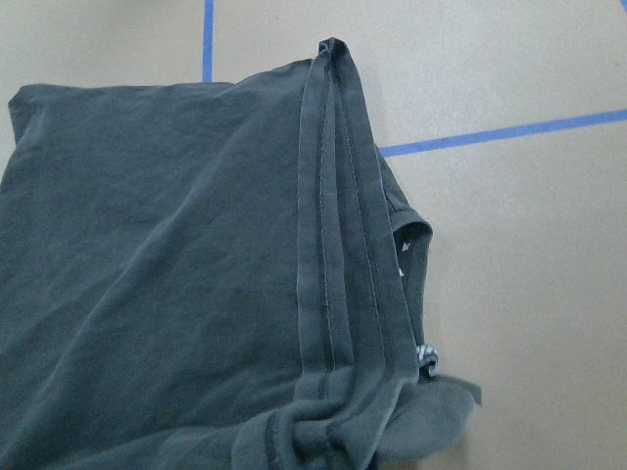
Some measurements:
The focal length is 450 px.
[request] Point x=233, y=323 vs point x=430, y=102, which is nearer the lens?
A) point x=233, y=323
B) point x=430, y=102
[reply] A
[request] distance from camera to point x=269, y=207?
A) 14 inches
B) 9 inches
[reply] A
[request] How much distance lies between point x=319, y=65 and point x=269, y=207, point to point?
A) 4 inches
B) 3 inches
C) 2 inches
D) 6 inches
[reply] D
